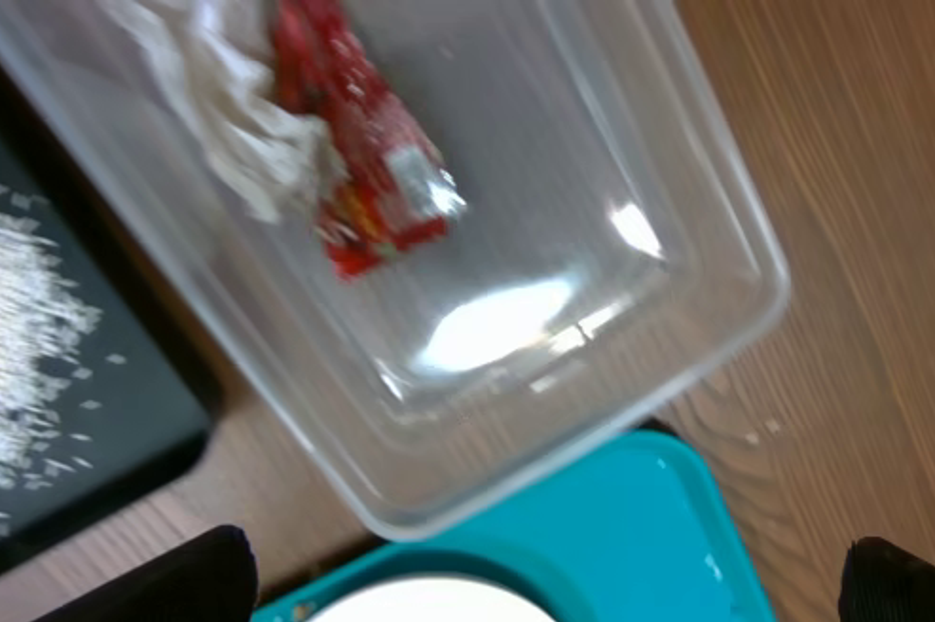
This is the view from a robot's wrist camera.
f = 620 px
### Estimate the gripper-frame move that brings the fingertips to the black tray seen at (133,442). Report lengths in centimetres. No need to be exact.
21 cm to the left / 11 cm down / 18 cm forward.

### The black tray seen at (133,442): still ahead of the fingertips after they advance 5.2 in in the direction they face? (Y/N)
Y.

